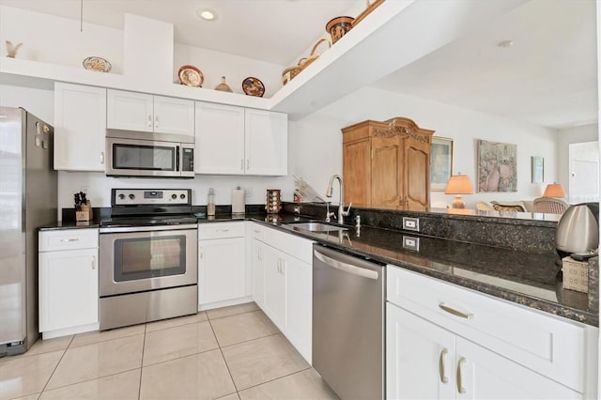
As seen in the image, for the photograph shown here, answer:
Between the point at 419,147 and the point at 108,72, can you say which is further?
the point at 419,147

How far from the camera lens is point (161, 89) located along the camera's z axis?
8.84 ft

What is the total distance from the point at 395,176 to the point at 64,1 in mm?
3890

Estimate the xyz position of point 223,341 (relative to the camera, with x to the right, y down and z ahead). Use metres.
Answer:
(-0.60, 1.10, 2.18)

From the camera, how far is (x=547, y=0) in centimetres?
233

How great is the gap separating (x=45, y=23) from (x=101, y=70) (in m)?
0.66

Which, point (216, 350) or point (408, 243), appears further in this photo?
point (216, 350)

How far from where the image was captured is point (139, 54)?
2639 mm

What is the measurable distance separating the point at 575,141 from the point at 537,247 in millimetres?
7693

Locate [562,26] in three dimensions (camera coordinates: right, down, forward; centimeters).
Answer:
(253, -167, 270)

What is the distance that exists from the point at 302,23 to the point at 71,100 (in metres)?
2.21

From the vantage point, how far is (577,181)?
670cm

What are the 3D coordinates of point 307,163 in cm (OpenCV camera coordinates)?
(9, -48, 372)

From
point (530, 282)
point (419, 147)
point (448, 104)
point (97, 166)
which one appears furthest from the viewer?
point (448, 104)

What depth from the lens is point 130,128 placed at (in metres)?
2.64

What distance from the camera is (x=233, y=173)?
3070mm

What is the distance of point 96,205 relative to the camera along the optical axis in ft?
9.07

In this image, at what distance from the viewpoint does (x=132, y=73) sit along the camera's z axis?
2604 mm

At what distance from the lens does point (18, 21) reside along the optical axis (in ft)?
8.37

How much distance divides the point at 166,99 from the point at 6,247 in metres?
1.71

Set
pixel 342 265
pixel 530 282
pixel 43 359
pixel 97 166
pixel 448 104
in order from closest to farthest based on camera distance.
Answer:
pixel 530 282 < pixel 342 265 < pixel 43 359 < pixel 97 166 < pixel 448 104

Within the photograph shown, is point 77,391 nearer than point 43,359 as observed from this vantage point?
Yes

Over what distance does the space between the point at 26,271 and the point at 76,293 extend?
0.37 metres
